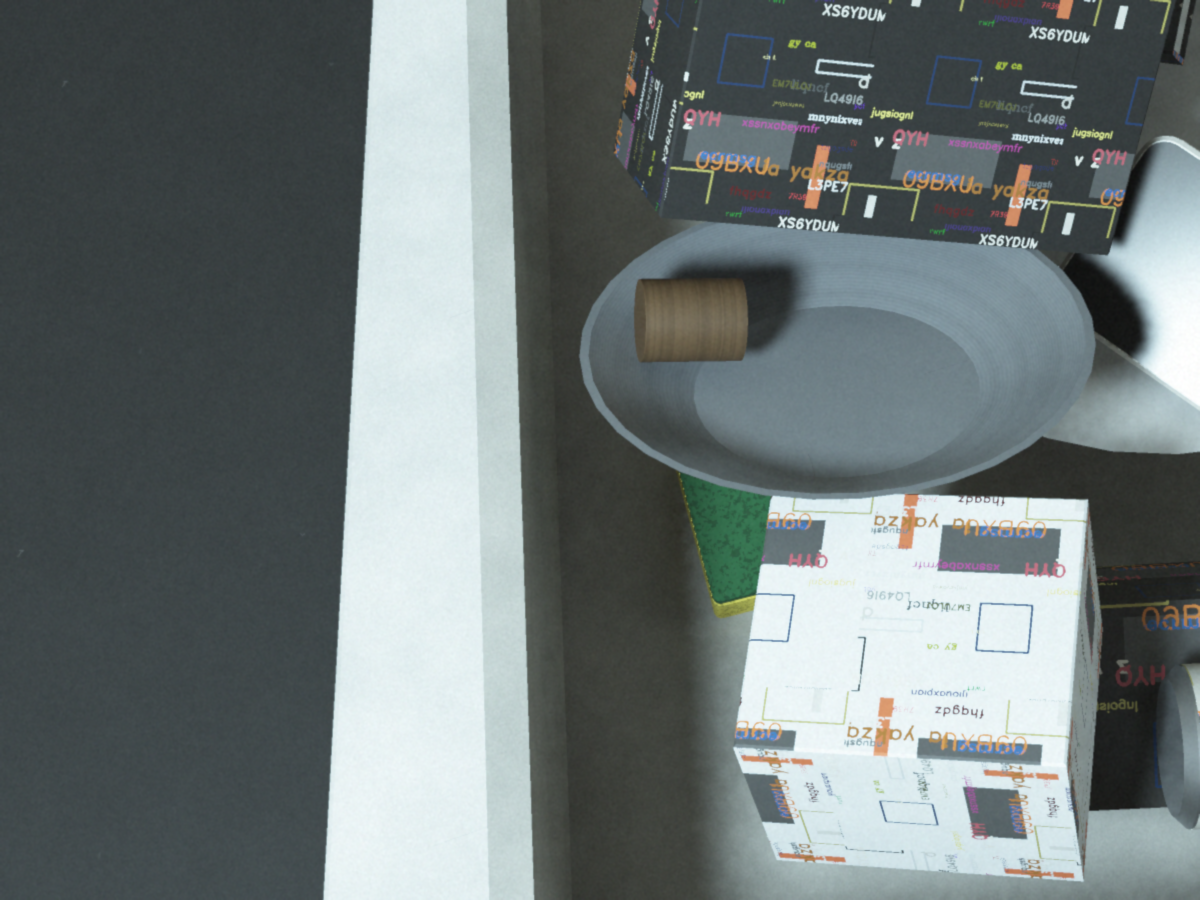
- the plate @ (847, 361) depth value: 88 cm
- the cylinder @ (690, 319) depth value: 86 cm
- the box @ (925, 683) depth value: 77 cm
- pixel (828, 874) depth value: 95 cm
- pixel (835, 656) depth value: 78 cm
